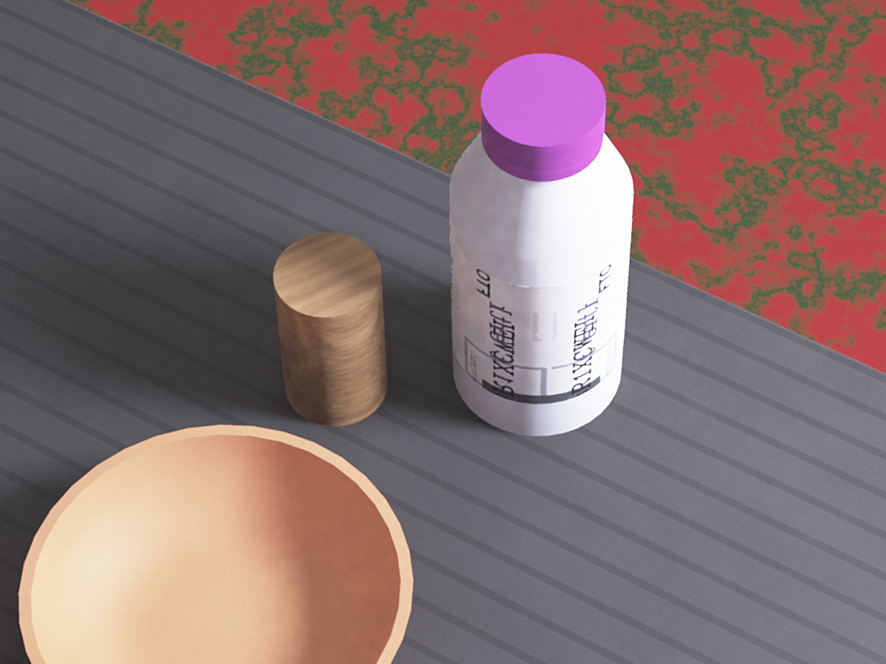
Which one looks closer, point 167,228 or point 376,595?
point 376,595

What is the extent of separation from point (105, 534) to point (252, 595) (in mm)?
41

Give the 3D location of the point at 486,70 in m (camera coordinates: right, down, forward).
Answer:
(0.032, -0.193, 1.927)

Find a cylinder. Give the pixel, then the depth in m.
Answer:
(331, 328), 0.670 m

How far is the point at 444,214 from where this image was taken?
749mm

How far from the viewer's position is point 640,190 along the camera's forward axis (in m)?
1.856

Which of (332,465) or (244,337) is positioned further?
(244,337)

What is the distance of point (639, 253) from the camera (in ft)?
5.976

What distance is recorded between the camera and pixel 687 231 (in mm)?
1833

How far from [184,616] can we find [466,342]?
102mm

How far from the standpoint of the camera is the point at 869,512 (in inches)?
27.01

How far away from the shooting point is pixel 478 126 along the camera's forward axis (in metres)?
1.894

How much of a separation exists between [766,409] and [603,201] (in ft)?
0.318

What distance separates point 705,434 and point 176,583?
147 mm

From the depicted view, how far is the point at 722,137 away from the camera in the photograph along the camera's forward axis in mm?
1884

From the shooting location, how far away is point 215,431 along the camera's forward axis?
26.49 inches

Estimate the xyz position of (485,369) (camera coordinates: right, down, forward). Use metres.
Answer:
(0.011, 0.010, 0.686)

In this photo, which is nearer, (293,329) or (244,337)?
(293,329)
